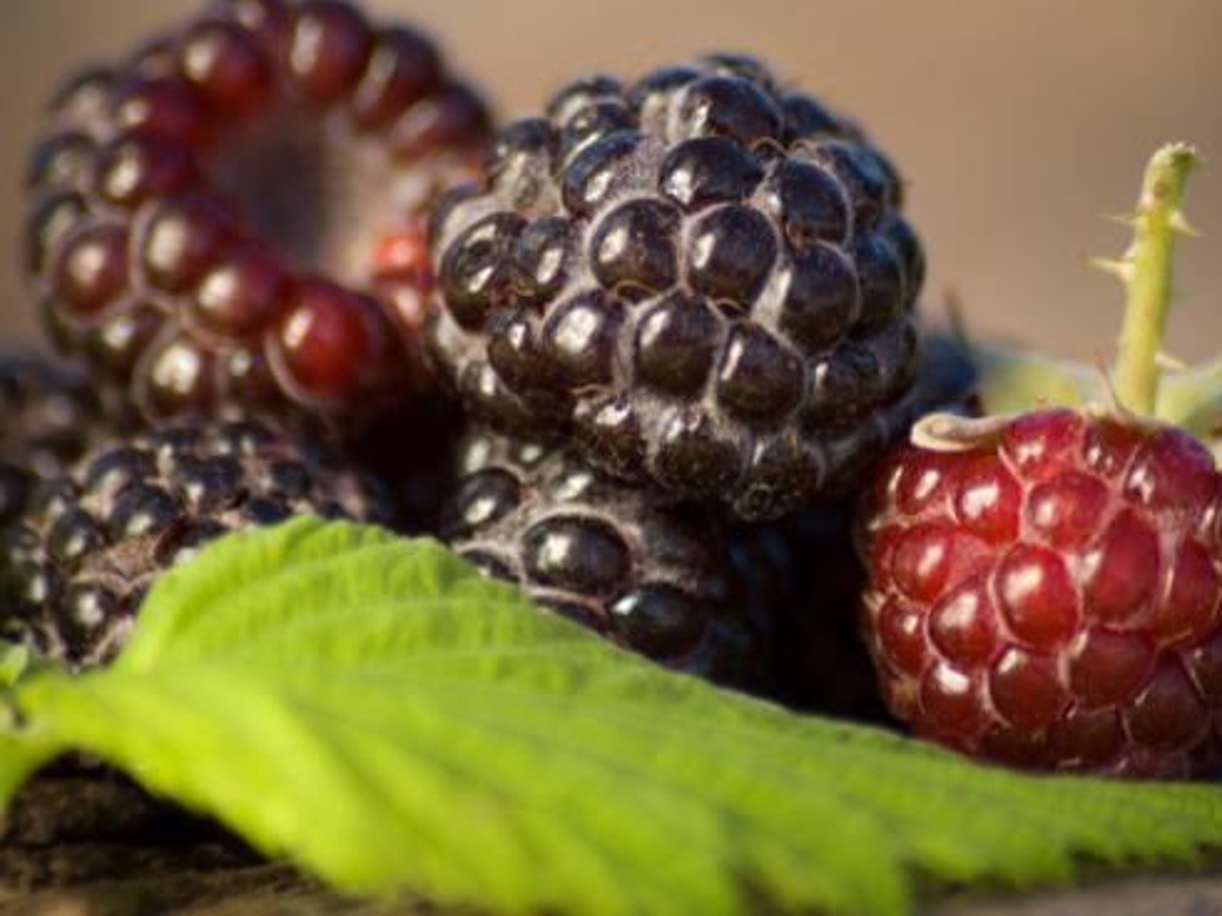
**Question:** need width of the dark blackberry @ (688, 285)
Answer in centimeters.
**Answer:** It measures about 1.4 cm.

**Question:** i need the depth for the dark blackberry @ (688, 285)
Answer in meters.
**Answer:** Looks like 0.090 m.

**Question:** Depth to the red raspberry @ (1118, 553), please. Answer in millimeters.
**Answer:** Roughly 89 mm.

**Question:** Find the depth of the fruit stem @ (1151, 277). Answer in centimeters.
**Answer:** Roughly 9.3 cm.

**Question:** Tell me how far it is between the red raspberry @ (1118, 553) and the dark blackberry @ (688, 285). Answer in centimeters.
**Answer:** I get 1.4 cm.

